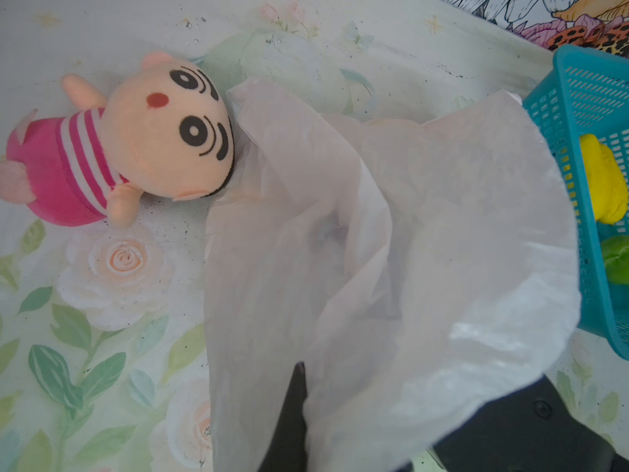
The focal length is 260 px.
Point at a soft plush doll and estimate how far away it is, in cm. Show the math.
Pixel: (145, 140)
Opposite edges: (89, 83), (126, 226)
Apparent size = √((126 - 89)² + (226 - 83)²) = 148 px
True size ≈ 12.4 cm
Distance = focal length × true size / apparent size = 260 × 12.4 / 148 = 21.8 cm
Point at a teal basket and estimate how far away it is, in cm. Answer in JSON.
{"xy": [606, 95], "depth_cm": 40.9}
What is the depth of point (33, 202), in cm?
22.8
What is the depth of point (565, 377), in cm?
37.7
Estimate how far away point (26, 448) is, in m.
0.225
